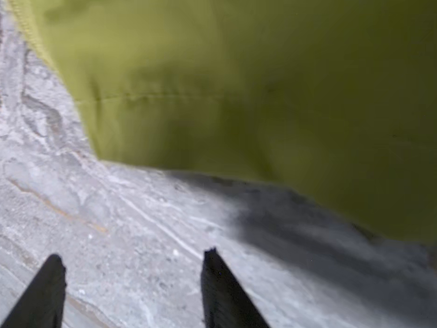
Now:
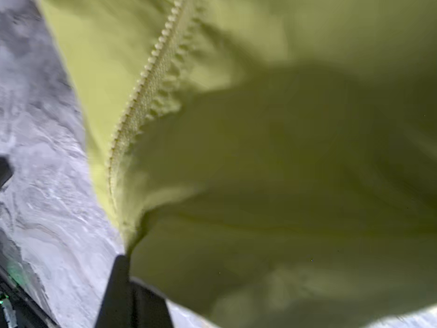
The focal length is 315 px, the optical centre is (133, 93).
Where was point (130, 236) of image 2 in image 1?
moved
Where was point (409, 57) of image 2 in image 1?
out of view
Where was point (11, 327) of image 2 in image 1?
out of view
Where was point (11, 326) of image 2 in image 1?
out of view
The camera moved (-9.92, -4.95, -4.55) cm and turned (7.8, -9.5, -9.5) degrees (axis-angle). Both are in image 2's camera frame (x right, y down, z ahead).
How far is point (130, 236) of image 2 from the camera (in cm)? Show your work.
In image 1: it moved, so can't triangulate
Depth ≈ 11.1 cm
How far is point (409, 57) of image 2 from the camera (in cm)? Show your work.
In image 1: out of view, so can't triangulate
Depth ≈ 12.7 cm
